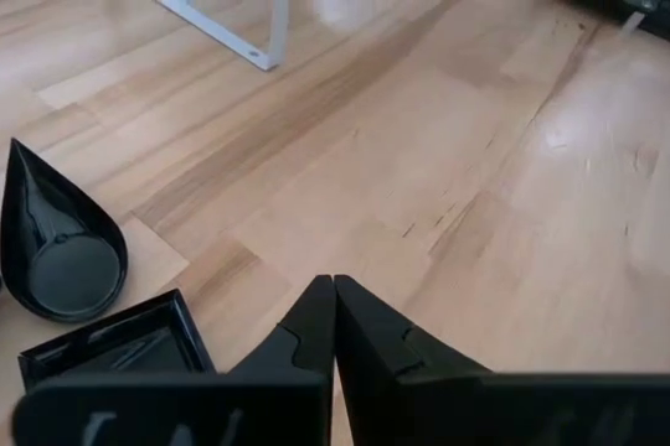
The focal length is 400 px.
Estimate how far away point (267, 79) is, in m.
0.29
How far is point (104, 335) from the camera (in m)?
0.16
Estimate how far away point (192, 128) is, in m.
0.25
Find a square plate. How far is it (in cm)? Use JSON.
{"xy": [144, 340], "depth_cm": 17.2}
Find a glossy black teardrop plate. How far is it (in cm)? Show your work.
Pixel: (62, 239)
Endpoints: (2, 208), (115, 298)
Size in the image = √((115 - 2)² + (298 - 208)²) = 144 px
True size ≈ 6.6 cm
Depth = focal length × true size / size in the image = 400 × 6.6 / 144 = 18.3 cm
